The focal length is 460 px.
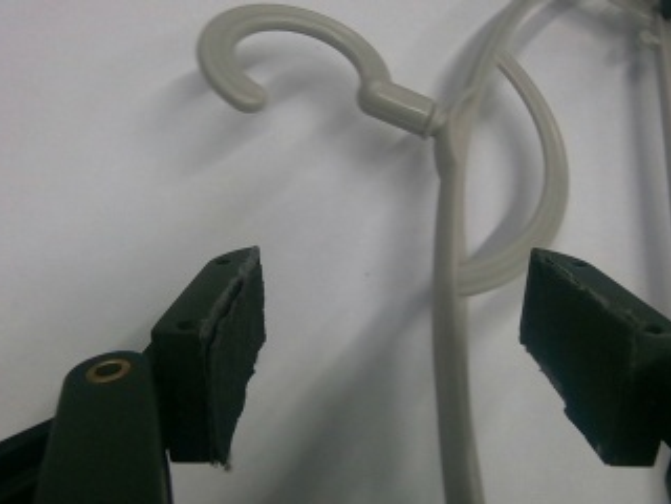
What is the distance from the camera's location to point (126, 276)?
141mm

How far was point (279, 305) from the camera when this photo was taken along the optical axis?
143 mm

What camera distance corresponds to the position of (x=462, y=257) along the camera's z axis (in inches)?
6.24

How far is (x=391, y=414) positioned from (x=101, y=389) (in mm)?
88

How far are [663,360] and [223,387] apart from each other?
69 mm

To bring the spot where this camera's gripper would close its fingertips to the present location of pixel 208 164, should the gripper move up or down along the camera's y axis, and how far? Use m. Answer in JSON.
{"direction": "up", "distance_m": 0.039}

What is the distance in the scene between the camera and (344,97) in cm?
19.0

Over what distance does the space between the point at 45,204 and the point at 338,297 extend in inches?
3.90

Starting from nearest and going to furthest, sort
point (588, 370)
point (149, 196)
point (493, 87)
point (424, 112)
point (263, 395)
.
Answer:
point (588, 370) → point (263, 395) → point (149, 196) → point (424, 112) → point (493, 87)

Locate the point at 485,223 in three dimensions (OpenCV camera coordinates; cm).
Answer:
(5.6, -1.1, 16.8)

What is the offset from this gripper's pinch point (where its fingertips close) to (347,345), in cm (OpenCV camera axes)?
(-1.1, 2.1, 2.6)

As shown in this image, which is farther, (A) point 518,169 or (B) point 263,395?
(A) point 518,169

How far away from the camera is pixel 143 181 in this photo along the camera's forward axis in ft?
0.520

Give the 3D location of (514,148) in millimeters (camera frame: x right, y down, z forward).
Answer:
(76, -44, 188)

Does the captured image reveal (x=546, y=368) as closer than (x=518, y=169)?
Yes

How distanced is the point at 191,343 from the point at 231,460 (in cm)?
6.7

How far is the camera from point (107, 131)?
16.7 cm

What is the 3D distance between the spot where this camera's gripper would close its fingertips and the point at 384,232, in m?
0.050

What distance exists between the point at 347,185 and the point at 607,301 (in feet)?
0.352

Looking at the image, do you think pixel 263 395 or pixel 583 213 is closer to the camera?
pixel 263 395

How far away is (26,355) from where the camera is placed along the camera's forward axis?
5.00 inches

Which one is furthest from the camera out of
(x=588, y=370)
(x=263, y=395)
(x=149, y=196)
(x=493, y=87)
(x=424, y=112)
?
(x=493, y=87)

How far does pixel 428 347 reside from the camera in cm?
14.2

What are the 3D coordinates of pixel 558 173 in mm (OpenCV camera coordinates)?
(91, -32, 181)

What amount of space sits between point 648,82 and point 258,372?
0.782 feet

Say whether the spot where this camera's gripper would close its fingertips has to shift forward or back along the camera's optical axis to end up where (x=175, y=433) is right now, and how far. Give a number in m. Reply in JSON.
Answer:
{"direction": "back", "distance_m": 0.043}

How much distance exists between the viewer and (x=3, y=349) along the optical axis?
12.7cm
